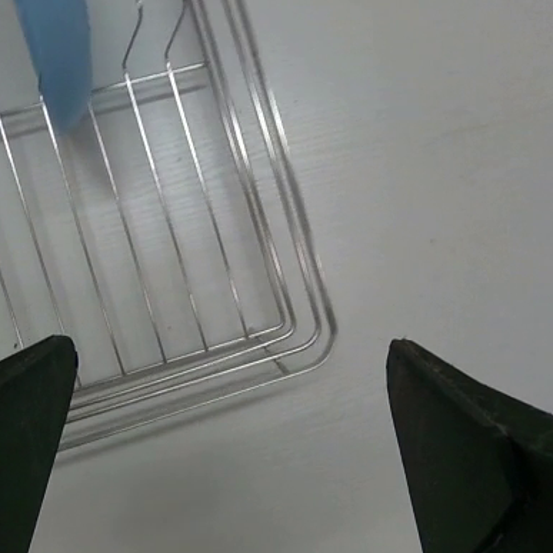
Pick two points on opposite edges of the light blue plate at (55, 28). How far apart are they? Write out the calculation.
Actual span: about 2.9 cm
Edge pixels: (24, 38), (87, 19)
Apparent span = sqrt((87 - 24)^2 + (38 - 19)^2) = 66 px
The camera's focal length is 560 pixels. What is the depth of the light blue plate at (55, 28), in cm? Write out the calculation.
Distance from the camera = focal length * actual span / apparent span = 560 * 2.9 / 66 = 24.6 cm
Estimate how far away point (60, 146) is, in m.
0.404
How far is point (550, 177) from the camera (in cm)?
44.8
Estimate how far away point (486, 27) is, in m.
0.442
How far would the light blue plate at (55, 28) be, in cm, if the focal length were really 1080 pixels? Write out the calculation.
Distance from the camera = focal length * actual span / apparent span = 1080 * 2.9 / 66 = 47.5 cm
